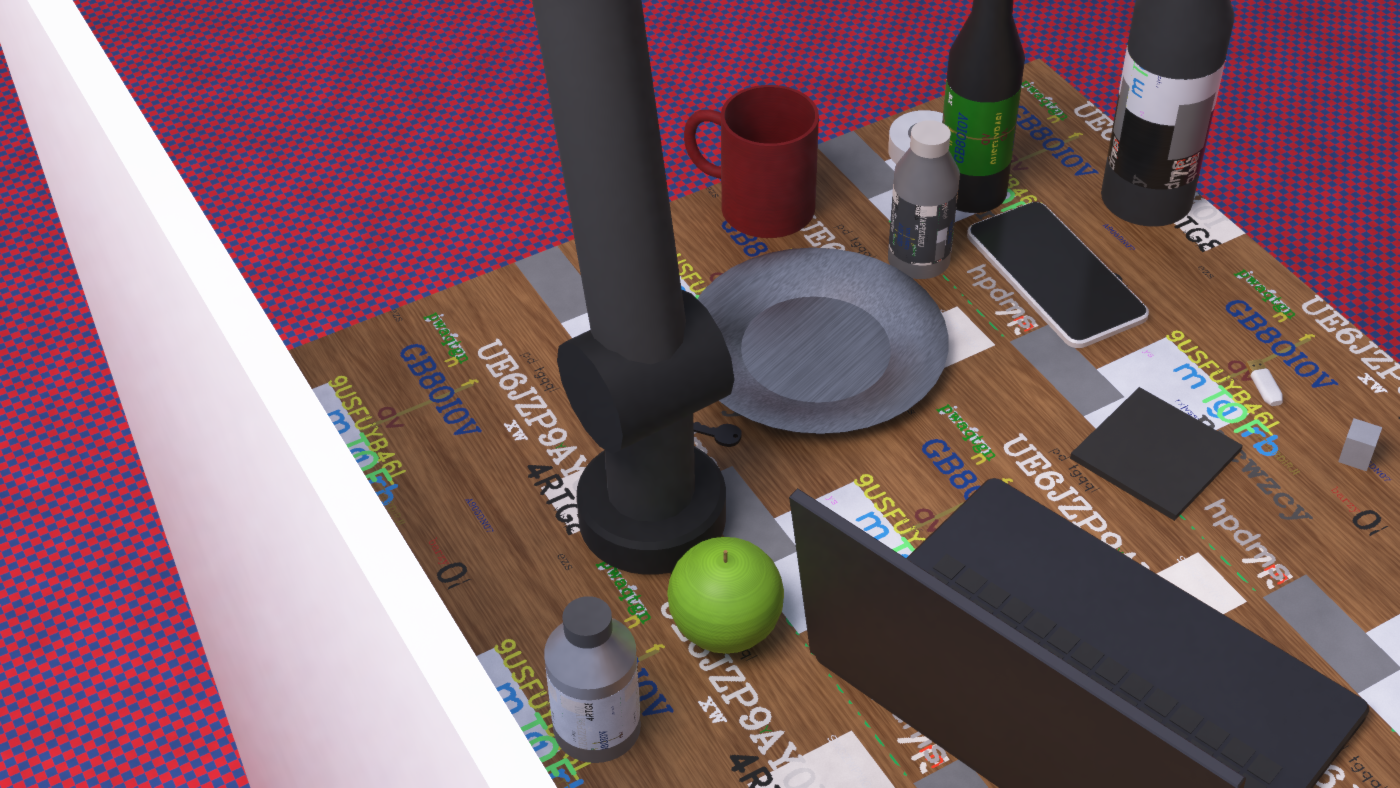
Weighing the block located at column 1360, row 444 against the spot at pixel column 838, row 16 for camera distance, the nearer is the block located at column 1360, row 444.
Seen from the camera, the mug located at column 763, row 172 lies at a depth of 1.54 metres.
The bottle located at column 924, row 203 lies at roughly 1.49 metres from the camera.
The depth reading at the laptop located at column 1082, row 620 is 1.30 metres.
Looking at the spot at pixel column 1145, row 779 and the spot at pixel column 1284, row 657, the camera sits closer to the spot at pixel column 1145, row 779.
